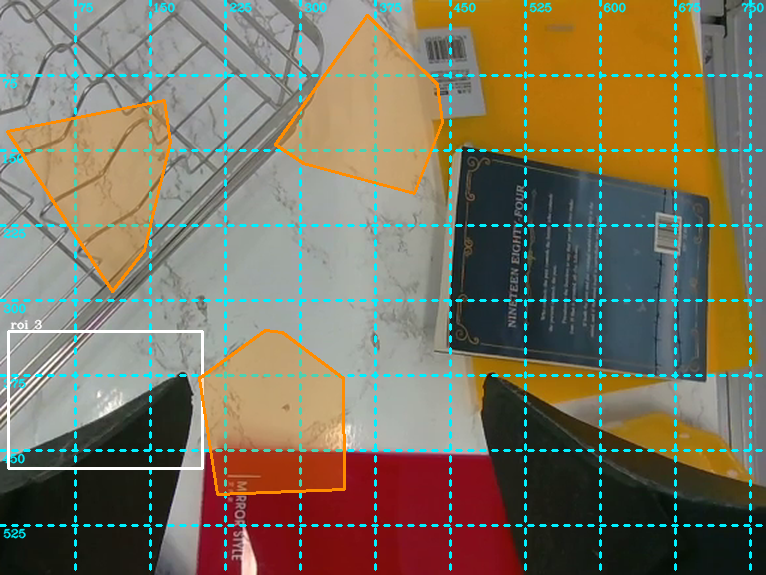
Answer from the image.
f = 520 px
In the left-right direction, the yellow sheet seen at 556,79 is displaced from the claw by 17.3 cm to the right.
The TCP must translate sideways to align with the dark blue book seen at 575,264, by 17.3 cm to the right.
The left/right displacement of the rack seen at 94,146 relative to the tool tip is 17.6 cm to the left.
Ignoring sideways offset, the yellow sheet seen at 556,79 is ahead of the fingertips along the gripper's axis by 32.3 cm.
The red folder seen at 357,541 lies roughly 25.4 cm from the fingertips.
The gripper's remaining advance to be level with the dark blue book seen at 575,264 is 19.0 cm.
